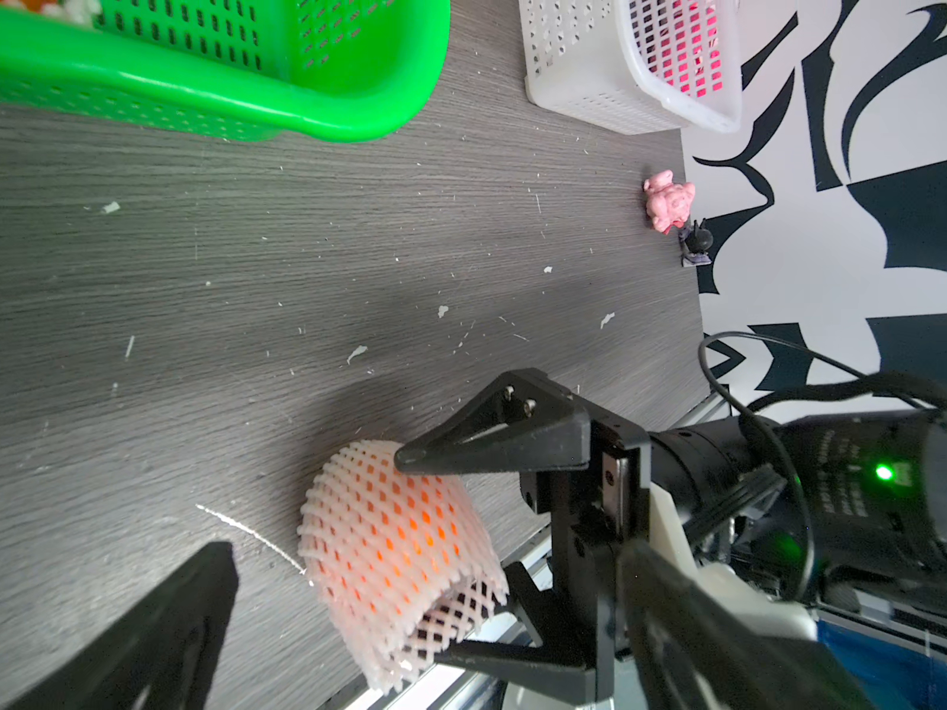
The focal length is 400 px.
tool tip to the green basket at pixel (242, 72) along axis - 3 inches
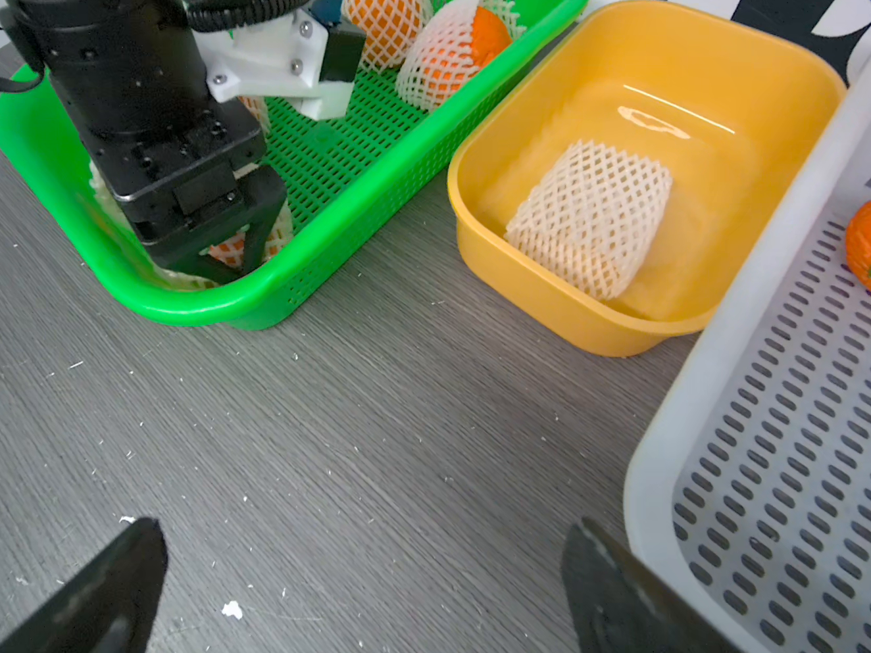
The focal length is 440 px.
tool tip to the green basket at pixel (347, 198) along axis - 6 inches
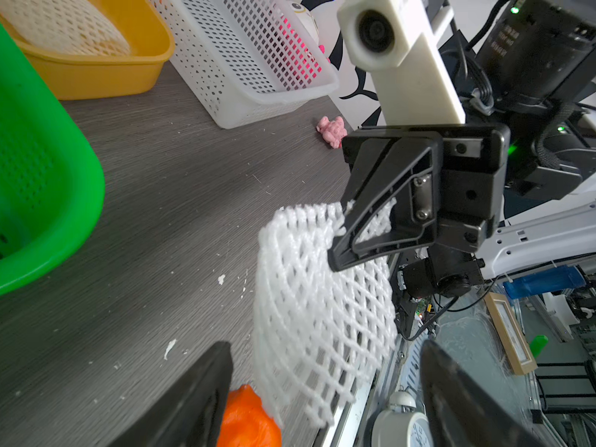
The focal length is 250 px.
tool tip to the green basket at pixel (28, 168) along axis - 4 inches
